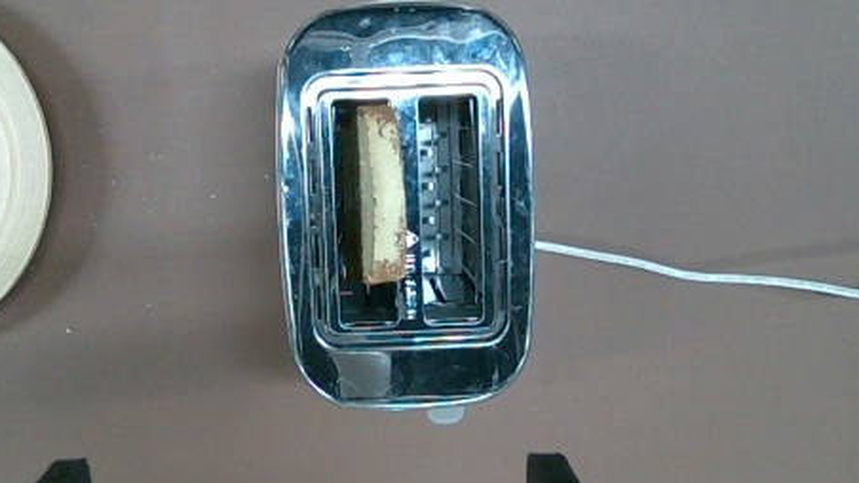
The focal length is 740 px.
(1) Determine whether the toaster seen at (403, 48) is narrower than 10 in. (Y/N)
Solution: Y
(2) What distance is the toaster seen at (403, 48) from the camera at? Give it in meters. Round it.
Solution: Close to 0.44 m.
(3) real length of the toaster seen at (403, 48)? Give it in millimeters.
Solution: Roughly 251 mm at its longest.
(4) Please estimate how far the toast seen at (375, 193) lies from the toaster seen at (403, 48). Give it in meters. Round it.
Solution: The distance is about 0.09 m.
